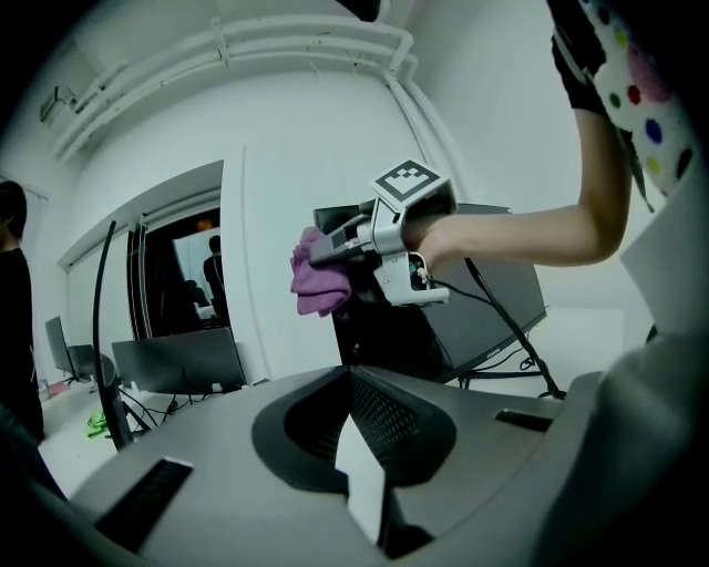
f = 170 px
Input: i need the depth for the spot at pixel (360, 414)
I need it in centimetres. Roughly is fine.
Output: Around 9 centimetres
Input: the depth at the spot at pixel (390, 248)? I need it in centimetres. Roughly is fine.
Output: Around 16 centimetres
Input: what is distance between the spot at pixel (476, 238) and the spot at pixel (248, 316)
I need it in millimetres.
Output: Around 706 millimetres
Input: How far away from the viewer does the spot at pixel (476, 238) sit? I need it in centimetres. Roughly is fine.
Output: Around 14 centimetres
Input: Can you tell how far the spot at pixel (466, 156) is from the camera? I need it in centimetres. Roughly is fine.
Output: Around 82 centimetres
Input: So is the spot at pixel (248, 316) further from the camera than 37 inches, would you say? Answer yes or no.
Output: No
